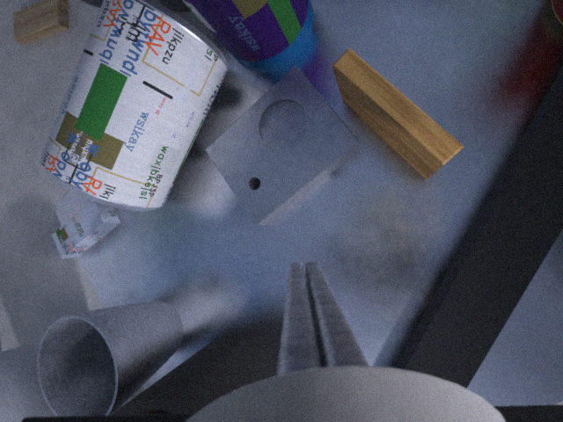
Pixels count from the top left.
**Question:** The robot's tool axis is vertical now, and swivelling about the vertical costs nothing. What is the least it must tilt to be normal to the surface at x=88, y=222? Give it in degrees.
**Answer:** 0°.

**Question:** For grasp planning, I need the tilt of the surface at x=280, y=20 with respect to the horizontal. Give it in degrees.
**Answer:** 90°.

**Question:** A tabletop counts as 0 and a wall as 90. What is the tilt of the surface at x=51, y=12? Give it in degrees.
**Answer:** 0°.

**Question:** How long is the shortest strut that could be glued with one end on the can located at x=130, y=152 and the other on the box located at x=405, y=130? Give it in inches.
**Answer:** 2.8 inches.

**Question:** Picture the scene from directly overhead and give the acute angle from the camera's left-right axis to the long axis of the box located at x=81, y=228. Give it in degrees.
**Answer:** 32°.

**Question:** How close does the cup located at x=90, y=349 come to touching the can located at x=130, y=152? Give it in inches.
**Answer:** 2.4 inches.

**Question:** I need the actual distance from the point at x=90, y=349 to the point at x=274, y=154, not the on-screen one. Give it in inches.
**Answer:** 7.1 inches.

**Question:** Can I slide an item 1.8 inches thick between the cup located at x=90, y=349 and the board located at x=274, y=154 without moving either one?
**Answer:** Yes.

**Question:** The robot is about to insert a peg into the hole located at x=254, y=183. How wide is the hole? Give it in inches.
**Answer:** 0.3 inches.

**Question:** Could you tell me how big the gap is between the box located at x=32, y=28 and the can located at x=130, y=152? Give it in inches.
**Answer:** 4.7 inches.

